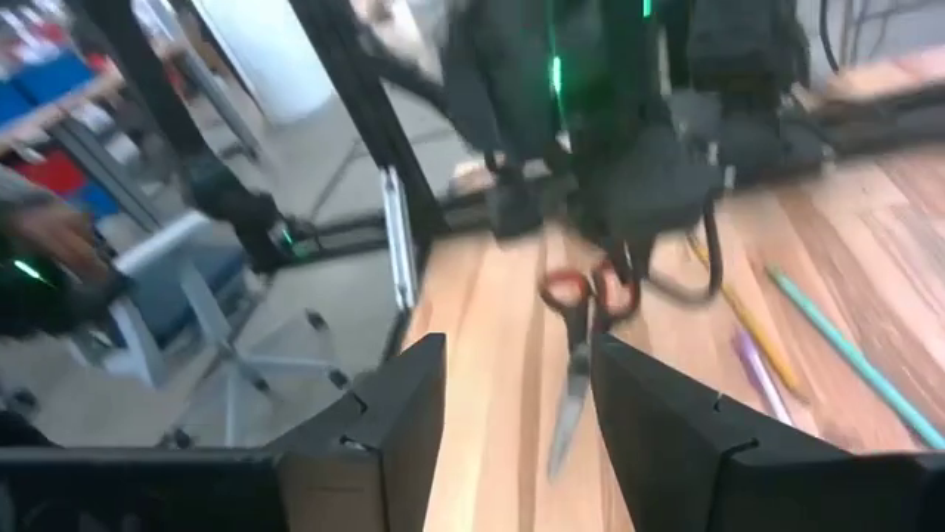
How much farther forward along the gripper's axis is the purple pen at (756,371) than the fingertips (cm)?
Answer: 19.0 centimeters or so.
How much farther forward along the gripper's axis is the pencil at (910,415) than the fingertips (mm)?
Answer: The pencil at (910,415): 136 millimeters.
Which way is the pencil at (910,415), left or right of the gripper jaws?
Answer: Right, that's it.
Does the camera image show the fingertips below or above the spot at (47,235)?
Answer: In the camera image, the fingertips are below the spot at (47,235).
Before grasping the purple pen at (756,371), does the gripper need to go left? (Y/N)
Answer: N
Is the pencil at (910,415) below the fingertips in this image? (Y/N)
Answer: Y.
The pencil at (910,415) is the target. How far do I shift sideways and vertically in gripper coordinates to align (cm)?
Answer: The gripper should go 24.7 centimeters right and 12.5 centimeters down.
